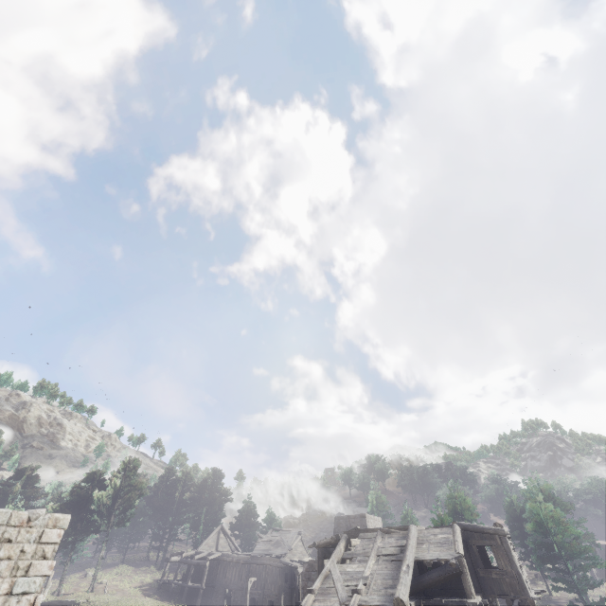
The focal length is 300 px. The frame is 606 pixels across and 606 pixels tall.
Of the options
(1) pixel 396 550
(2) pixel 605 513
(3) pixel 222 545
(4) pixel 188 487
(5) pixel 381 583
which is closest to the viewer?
(5) pixel 381 583

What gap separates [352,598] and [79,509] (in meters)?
40.8

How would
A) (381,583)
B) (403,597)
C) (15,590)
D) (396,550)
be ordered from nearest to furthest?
1. (15,590)
2. (403,597)
3. (381,583)
4. (396,550)

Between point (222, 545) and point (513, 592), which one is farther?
point (222, 545)

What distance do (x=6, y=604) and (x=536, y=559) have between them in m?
37.8

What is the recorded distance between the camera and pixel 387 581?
14.7 metres

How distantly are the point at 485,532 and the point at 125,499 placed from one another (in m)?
43.1

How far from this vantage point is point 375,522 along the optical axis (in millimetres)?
37875

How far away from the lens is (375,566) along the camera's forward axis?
16.1 metres

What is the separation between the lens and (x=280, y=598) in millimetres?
34500

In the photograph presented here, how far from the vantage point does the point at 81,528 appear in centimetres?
3616

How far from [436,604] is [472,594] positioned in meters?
1.74

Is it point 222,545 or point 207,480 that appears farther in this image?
point 207,480

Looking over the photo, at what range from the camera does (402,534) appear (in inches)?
719

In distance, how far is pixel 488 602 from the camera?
14.6m

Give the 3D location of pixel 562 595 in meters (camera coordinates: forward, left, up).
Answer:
(36.06, -30.93, -34.77)

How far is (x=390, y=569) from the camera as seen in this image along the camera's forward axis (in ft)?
50.9

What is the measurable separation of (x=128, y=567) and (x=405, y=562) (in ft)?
178

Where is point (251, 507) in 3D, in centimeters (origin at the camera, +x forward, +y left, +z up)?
(6950, 1184, -4680)

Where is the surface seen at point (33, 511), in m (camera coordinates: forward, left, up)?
(10.39, 9.24, -7.16)

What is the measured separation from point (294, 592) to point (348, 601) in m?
32.1

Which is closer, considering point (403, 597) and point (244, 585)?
point (403, 597)

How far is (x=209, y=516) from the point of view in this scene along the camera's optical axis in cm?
5888
